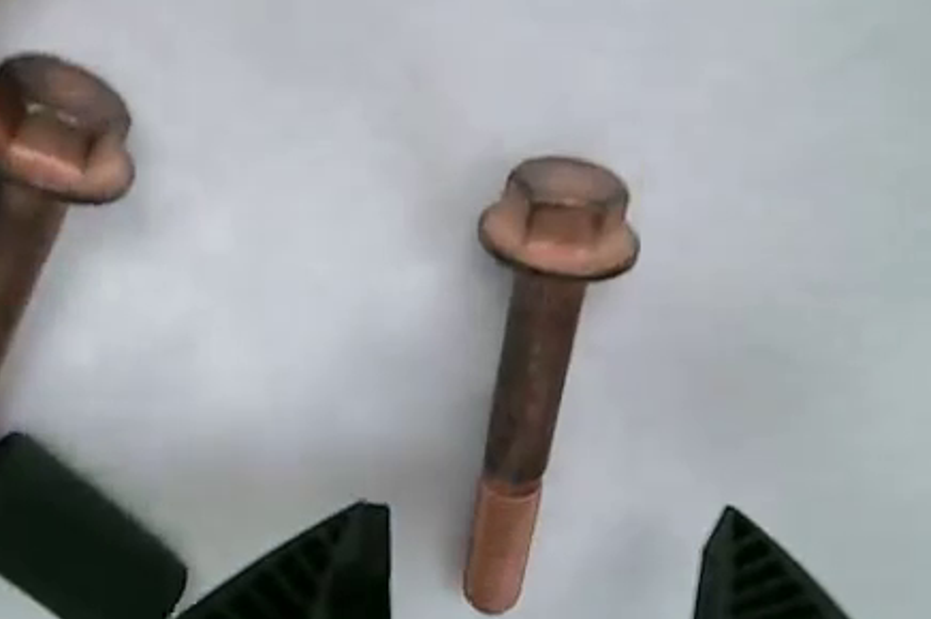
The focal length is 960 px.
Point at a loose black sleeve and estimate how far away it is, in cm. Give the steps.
Pixel: (62, 538)
Endpoints: (26, 594), (102, 494)
Span in the image = sqrt((102 - 26)**2 + (594 - 494)**2) = 126 px
Physical span ~ 1.9 cm
Distance from the camera = focal length * physical span / span in the image = 960 * 1.9 / 126 = 14.5 cm
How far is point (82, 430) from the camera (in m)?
0.149
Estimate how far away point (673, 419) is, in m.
0.152
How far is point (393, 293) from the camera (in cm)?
14.0
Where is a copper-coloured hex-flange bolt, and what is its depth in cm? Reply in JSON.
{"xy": [532, 359], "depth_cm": 13.4}
